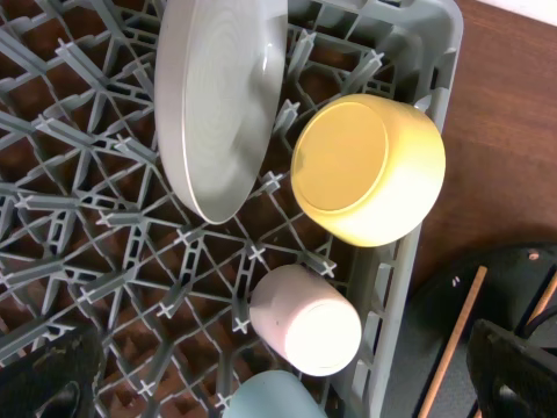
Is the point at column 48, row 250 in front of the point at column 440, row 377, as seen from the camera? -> Yes.
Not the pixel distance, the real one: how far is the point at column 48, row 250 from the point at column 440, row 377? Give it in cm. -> 38.8
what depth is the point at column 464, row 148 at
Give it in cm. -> 38.5
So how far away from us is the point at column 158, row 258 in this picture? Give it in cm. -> 33.0
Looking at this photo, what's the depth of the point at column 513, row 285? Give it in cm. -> 38.3
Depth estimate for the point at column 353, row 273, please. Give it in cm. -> 35.2
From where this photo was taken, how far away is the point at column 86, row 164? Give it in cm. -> 33.4
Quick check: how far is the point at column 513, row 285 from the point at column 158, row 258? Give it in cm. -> 35.5
